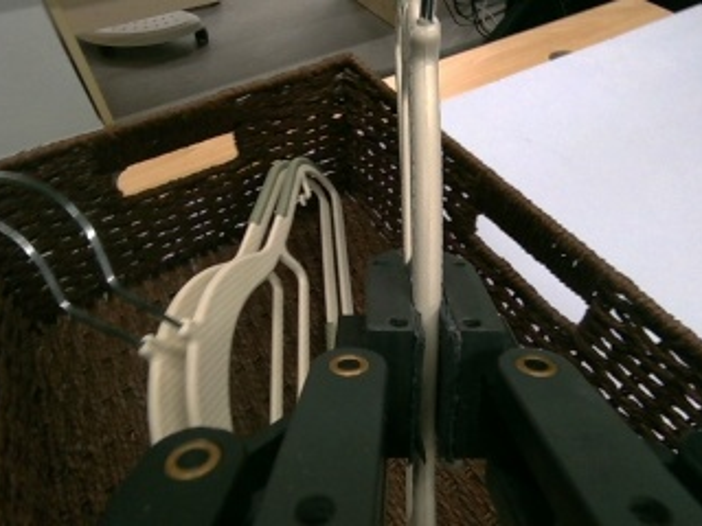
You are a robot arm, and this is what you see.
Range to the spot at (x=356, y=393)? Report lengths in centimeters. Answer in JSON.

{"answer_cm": 6.6}

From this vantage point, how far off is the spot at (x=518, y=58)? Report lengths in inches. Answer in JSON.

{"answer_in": 23.4}

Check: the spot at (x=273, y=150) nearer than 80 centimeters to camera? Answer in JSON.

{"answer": true}

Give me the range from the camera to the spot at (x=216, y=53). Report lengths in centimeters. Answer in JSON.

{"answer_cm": 175.2}

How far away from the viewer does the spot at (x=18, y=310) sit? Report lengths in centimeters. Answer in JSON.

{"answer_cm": 30.7}

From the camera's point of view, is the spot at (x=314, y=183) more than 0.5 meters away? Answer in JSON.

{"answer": false}

